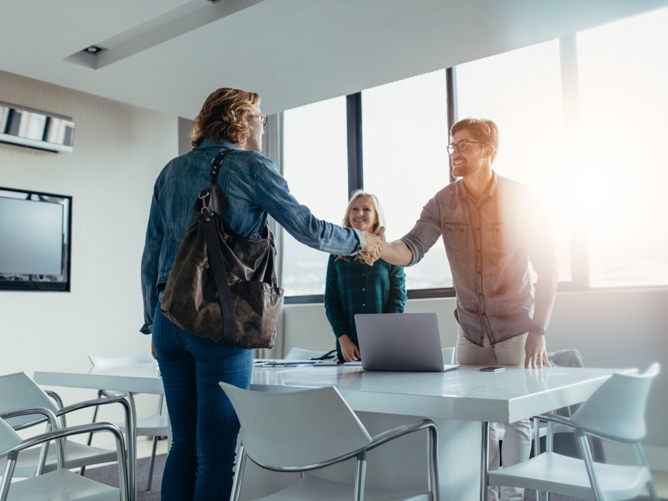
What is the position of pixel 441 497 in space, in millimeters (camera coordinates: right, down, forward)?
(289, 666, 1644)

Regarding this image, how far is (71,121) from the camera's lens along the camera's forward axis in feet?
15.8

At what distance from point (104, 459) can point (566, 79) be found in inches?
140

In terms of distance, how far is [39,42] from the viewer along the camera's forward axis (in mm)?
3801

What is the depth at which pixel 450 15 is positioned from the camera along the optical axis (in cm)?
343

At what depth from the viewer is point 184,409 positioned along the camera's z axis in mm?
1702

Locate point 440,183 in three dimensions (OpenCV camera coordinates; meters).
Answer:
(0.84, -0.53, 4.79)

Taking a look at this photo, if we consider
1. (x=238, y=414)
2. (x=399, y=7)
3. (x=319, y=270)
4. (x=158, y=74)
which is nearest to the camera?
(x=238, y=414)

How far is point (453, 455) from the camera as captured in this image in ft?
6.01

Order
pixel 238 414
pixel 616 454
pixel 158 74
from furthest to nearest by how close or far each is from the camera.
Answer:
pixel 158 74, pixel 616 454, pixel 238 414

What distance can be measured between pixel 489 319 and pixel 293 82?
2680 millimetres

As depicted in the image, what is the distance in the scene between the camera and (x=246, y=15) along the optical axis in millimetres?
3449

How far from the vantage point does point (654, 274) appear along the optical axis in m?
3.64

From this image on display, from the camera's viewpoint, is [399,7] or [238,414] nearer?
[238,414]

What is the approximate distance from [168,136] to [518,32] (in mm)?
3320

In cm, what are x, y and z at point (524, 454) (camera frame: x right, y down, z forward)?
(73, 78, 232)

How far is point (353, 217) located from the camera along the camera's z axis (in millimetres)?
3401

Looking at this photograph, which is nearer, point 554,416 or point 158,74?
point 554,416

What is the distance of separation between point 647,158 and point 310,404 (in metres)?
2.81

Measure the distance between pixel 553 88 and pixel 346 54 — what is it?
145 cm

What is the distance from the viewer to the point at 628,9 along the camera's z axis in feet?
10.9

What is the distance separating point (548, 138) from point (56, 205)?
12.1 ft

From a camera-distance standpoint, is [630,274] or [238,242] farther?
[630,274]
